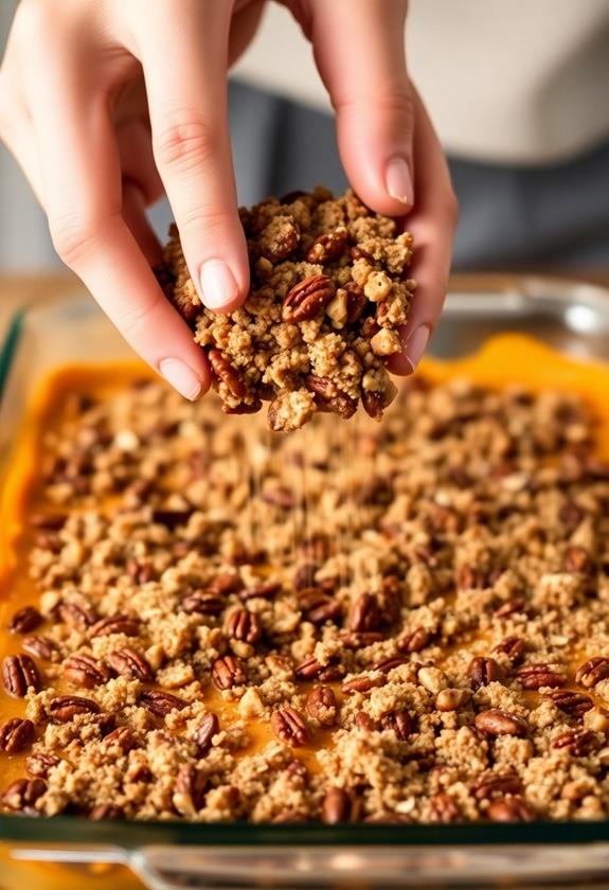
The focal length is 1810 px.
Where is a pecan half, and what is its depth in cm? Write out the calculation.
Position in the image: (500, 723)
Edge pixels: (473, 718), (527, 728)
Size in the image = √((527 - 473)² + (728 - 718)²) = 55 px
Physical size ≈ 2.5 cm
Depth = focal length · physical size / size in the image = 1810 · 2.5 / 55 = 82.3 cm
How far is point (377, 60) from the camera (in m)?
0.847
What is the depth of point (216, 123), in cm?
78.7
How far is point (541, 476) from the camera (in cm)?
103.9
